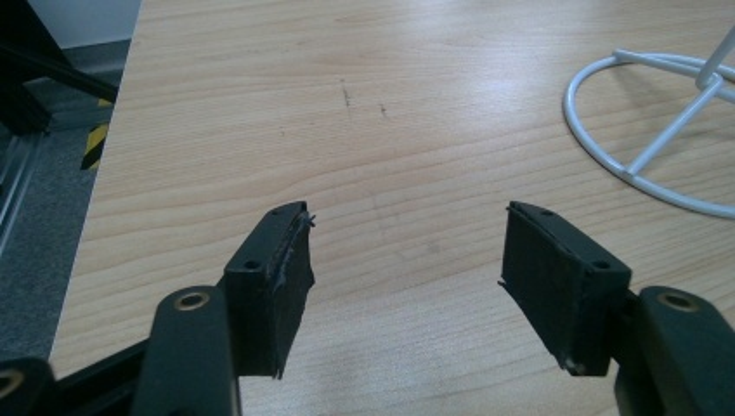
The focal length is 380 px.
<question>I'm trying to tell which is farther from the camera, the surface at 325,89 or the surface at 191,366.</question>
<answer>surface at 325,89</answer>
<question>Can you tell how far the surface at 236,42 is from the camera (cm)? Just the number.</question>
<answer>28.7</answer>
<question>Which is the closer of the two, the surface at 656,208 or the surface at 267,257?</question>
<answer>surface at 267,257</answer>
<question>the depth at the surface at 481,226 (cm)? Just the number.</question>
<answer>18.2</answer>
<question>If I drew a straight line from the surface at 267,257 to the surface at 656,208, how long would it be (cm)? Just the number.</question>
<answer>19.6</answer>
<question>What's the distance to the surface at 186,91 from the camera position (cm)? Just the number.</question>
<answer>25.3</answer>
